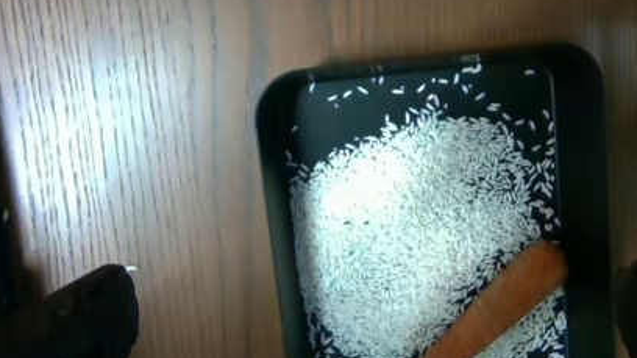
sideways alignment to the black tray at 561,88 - 0.115 metres right
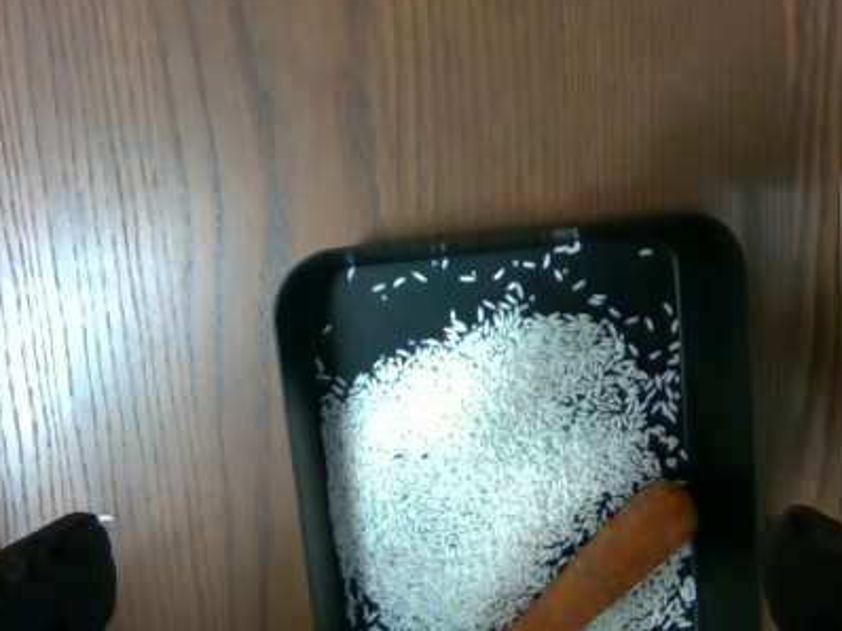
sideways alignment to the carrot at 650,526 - 0.096 metres right
